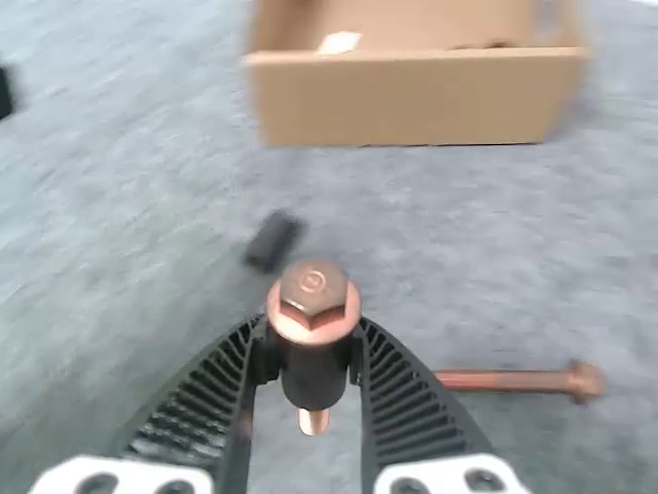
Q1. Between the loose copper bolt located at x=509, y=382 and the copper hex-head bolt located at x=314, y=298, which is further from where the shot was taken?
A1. That's the loose copper bolt.

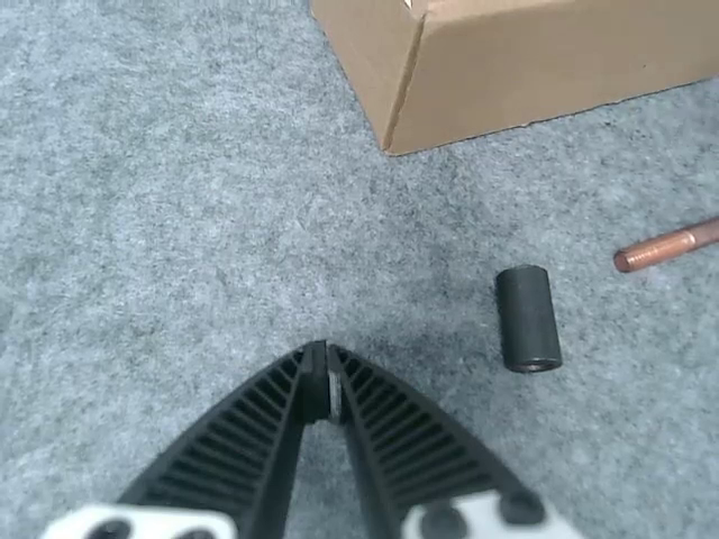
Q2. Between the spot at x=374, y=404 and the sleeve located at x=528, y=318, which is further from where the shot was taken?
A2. That's the sleeve located at x=528, y=318.

